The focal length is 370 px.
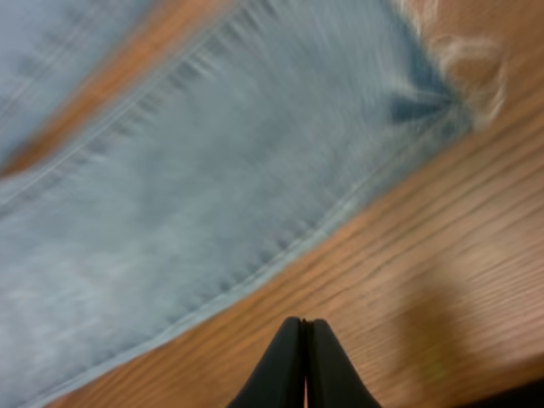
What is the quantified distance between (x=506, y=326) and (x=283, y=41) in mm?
234

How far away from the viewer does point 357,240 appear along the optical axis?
0.242 meters

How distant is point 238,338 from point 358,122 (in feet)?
0.647

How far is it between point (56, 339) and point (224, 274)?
201 millimetres

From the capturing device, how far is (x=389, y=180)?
0.726ft

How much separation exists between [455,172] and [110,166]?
234mm

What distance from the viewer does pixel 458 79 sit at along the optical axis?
0.190m

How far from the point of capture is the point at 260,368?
6.6 cm

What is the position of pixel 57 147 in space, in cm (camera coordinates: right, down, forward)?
(-15.6, -4.1, 28.2)

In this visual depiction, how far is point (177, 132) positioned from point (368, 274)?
0.161 m

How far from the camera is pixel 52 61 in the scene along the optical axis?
0.256 metres

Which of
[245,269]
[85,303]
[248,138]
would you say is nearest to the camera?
[248,138]

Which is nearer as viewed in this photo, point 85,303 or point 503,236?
point 503,236

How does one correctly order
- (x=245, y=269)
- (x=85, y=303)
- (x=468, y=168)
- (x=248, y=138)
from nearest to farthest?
1. (x=468, y=168)
2. (x=248, y=138)
3. (x=245, y=269)
4. (x=85, y=303)

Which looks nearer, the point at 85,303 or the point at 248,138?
the point at 248,138

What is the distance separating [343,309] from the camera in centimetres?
26.5

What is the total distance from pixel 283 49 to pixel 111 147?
0.141m

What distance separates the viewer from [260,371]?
0.066 meters

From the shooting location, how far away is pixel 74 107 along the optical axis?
26.4 cm

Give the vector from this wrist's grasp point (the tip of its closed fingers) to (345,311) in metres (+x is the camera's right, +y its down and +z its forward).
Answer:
(0.045, 0.044, 0.171)

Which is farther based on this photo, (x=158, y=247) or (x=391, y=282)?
(x=158, y=247)

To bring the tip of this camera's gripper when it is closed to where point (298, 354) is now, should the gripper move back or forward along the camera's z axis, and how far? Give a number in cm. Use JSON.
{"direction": "back", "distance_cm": 1.8}

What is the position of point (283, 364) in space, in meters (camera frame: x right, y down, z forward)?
(0.002, 0.029, 0.068)

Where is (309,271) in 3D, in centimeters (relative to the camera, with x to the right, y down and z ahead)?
(2.8, 4.8, 26.1)

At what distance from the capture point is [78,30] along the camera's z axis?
0.242m

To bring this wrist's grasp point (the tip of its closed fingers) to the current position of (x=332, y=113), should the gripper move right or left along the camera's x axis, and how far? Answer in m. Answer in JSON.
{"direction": "right", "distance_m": 0.028}

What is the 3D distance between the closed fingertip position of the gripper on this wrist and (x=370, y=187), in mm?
149
